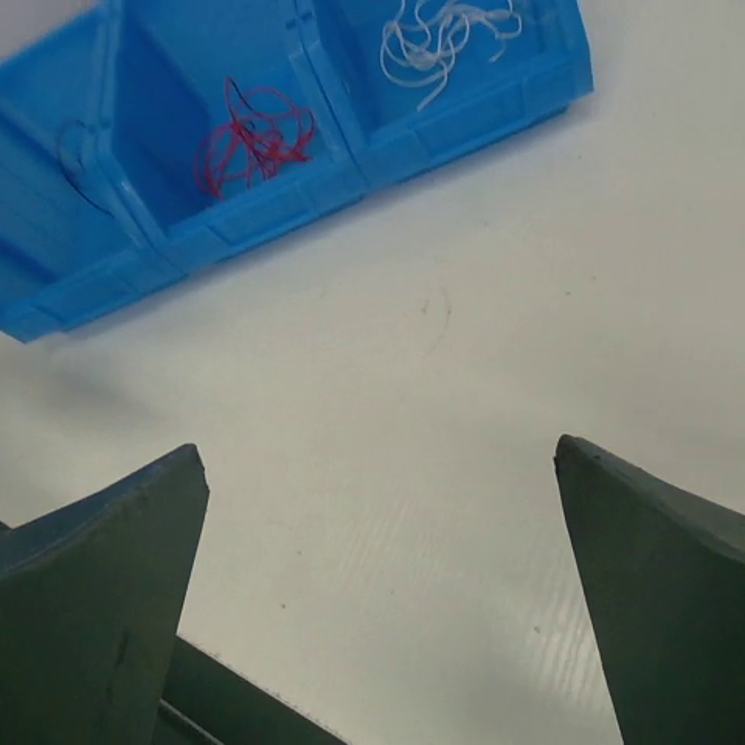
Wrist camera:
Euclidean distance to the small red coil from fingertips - 44 centimeters
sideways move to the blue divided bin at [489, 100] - right by 6 centimeters
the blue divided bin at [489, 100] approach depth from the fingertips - 28 centimeters
